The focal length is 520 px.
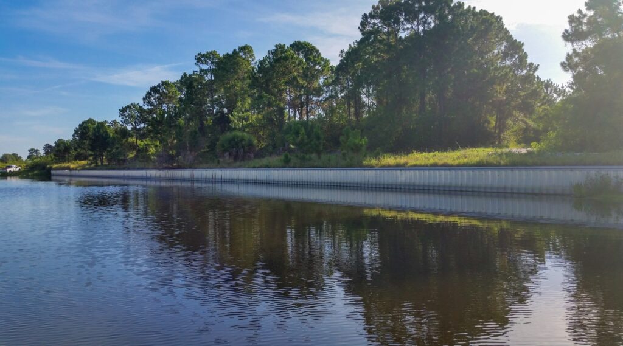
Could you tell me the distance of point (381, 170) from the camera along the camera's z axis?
33.7 meters

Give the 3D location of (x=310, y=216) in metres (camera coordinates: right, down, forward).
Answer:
(-0.03, 1.55, 18.75)

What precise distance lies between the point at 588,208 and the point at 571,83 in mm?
18134

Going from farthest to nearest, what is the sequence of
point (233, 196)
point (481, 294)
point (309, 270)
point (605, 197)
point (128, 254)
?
1. point (233, 196)
2. point (605, 197)
3. point (128, 254)
4. point (309, 270)
5. point (481, 294)

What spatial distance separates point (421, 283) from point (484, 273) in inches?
54.1

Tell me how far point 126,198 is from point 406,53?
95.4ft

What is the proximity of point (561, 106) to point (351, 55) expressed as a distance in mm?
28818

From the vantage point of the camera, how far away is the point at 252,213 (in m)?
20.2

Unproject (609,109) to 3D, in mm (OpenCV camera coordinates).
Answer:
(17129, -3674, 30094)

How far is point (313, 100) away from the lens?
220 ft

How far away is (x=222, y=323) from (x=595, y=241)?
946 centimetres

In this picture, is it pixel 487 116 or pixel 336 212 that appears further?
pixel 487 116

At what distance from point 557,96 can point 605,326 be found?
67082 millimetres

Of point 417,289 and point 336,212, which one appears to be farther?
point 336,212

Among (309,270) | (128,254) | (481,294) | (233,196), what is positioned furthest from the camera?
(233,196)

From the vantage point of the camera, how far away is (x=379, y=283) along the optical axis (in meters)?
8.36

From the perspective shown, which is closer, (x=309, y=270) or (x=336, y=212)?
(x=309, y=270)

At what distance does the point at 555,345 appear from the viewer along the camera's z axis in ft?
18.4

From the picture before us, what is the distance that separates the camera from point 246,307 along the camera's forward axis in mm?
7098

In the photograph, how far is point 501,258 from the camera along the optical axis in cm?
1027

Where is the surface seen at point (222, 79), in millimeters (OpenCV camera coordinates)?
(-13415, -14102, 78750)

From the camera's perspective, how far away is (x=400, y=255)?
1074cm

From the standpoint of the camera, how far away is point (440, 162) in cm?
3259
